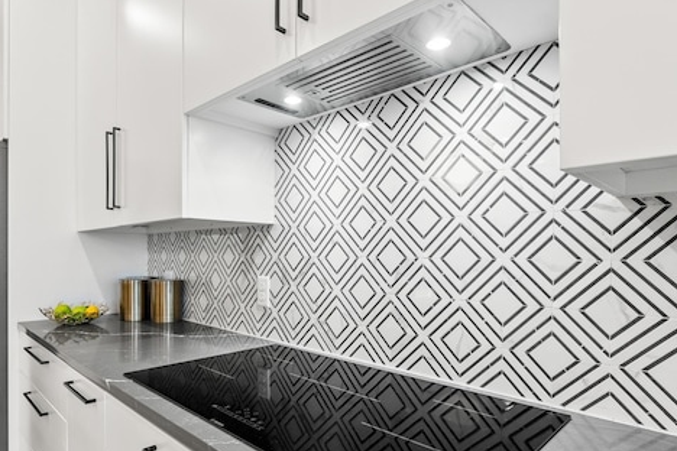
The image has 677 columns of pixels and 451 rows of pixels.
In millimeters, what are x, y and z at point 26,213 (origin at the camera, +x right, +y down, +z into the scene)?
(-1406, -54, 1953)

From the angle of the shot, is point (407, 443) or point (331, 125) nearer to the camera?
point (407, 443)

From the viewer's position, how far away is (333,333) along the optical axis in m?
1.42

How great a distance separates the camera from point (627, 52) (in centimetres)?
61

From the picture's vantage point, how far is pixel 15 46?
6.54ft

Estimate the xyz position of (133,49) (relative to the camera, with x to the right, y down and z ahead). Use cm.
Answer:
(-76, -65, 168)

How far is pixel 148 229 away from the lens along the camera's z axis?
7.17 feet

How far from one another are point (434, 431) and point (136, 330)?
1448 millimetres

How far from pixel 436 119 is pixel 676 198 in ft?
1.79

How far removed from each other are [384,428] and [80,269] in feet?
6.04

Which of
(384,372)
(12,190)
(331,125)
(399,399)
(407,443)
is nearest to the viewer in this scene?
(407,443)

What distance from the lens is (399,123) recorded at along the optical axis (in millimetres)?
1286

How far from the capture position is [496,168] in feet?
3.57

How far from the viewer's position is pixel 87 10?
81.3 inches

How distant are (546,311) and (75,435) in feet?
4.52

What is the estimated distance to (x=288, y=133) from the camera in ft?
5.33

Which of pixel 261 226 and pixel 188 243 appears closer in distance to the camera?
pixel 261 226

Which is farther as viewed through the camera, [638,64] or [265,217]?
[265,217]

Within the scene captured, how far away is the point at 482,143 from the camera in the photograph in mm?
1112

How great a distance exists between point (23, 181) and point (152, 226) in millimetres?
597

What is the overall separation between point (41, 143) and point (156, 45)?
940 millimetres

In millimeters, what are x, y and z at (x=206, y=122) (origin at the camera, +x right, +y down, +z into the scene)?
(-433, -332, 1468)

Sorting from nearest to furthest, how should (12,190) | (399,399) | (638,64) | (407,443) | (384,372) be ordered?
(638,64), (407,443), (399,399), (384,372), (12,190)
